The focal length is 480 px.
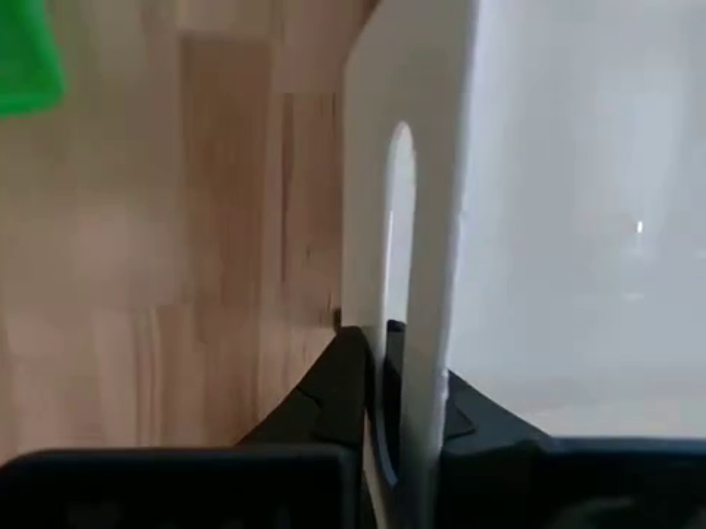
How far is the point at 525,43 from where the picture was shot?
0.624 feet

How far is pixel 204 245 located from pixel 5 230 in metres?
0.081

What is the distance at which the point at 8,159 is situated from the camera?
180 millimetres

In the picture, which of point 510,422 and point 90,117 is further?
point 90,117

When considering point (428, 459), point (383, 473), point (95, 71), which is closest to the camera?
point (428, 459)

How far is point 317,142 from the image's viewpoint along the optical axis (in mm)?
225

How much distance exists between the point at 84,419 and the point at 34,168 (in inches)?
4.72

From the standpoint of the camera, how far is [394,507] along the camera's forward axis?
0.082 metres

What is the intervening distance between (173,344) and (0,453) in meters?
0.093

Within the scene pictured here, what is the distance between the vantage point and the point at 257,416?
0.847 ft

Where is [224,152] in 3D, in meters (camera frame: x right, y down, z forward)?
(-0.057, -0.050, 0.211)

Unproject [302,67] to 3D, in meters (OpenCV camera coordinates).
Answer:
(-0.023, -0.088, 0.213)

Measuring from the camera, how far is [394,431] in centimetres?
8.2

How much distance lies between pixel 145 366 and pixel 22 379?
53 mm

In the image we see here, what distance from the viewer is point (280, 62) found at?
0.684 ft

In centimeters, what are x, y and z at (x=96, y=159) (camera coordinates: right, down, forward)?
(-10.7, -4.4, 19.2)

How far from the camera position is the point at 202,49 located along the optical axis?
19.5cm

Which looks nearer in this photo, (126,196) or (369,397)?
(369,397)

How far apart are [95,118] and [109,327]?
0.305 ft

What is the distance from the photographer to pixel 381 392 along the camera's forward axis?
0.089m

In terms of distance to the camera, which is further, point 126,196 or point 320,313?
point 320,313

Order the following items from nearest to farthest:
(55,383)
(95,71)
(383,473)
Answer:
(383,473) → (95,71) → (55,383)

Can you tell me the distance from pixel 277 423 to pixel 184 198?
169mm
